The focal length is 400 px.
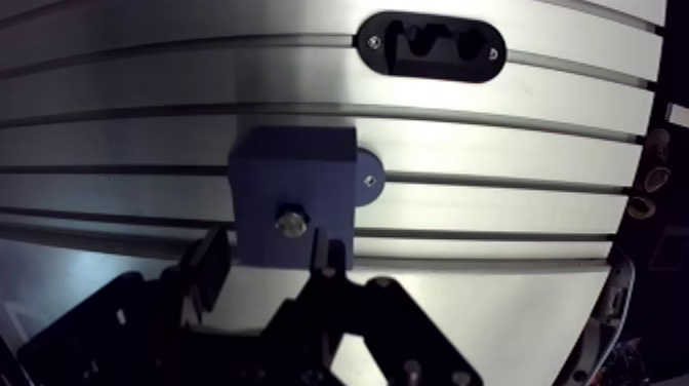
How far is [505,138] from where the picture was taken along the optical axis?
10.94 inches

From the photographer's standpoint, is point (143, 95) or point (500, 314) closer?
point (143, 95)

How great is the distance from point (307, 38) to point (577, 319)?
370mm

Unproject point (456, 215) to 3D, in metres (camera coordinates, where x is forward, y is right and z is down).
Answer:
(0.309, 0.094, 0.009)

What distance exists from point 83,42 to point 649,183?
165.6 centimetres

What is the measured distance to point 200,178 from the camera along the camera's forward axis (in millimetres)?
304

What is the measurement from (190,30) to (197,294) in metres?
0.205

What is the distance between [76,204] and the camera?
1.047ft

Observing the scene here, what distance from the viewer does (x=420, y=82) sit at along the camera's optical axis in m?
0.263

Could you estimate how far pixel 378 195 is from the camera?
0.955ft

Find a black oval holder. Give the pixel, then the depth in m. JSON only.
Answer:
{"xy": [431, 46], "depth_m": 0.222}

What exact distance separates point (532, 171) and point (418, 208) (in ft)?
0.325

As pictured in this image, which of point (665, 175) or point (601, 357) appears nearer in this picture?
point (601, 357)

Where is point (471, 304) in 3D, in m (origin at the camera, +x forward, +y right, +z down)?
(0.338, 0.119, 0.092)

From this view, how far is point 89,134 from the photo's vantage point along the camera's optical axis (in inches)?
11.32

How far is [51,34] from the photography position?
245 millimetres

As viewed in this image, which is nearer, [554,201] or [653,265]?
[554,201]

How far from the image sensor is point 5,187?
0.314 meters
